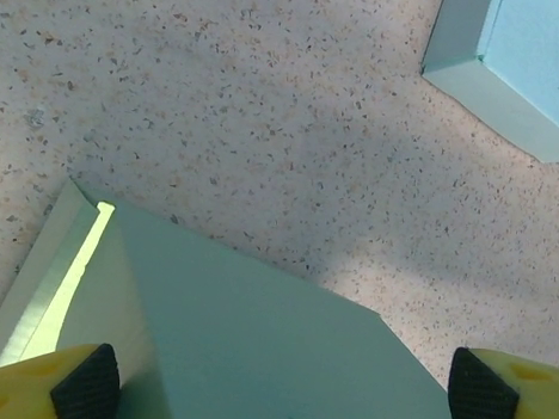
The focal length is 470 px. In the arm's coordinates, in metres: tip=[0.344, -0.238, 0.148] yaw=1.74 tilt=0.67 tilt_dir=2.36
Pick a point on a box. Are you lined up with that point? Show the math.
Box: pixel (255, 393)
Spot straight below the gripper: (191, 302)
Offset right in the image ≈ 0.007 m
Offset up in the image ≈ -0.018 m
Image right, in the arm's axes = (cos(yaw), sin(yaw)) = (cos(1.74), sin(1.74)) = (-0.168, 0.986)
Image up, in the arm's axes = (-sin(yaw), cos(yaw)) = (-0.986, -0.168)
Move = offset right × image right + offset up × image up = 0.007 × (-0.168, 0.986) + (-0.018) × (-0.986, -0.168) = (0.017, 0.010) m
Goal = tip + move = (0.344, -0.238) + (0.017, 0.010) = (0.361, -0.228) m
Length of the move = √(0.017² + 0.010²) = 0.01972 m
Lined up (within 0.02 m)? 0.01972 < 0.02, so yes
